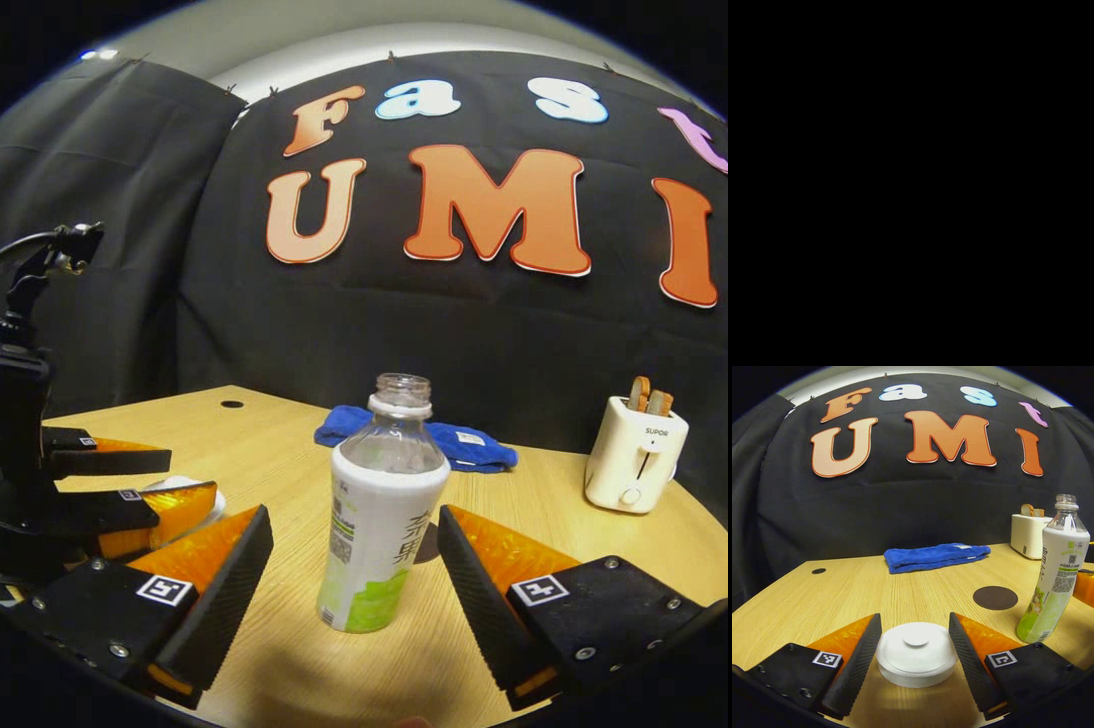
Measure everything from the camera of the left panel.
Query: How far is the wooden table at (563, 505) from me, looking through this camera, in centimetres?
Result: 33.5 centimetres or so.
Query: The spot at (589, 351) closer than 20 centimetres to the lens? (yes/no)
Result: No.
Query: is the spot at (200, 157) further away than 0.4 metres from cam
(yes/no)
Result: Yes.
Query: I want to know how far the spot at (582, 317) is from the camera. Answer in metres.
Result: The camera is 0.445 metres from the spot at (582, 317).
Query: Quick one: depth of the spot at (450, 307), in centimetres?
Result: Around 54.5 centimetres.
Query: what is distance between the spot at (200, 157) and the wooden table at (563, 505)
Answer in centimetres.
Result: ~138.7 centimetres
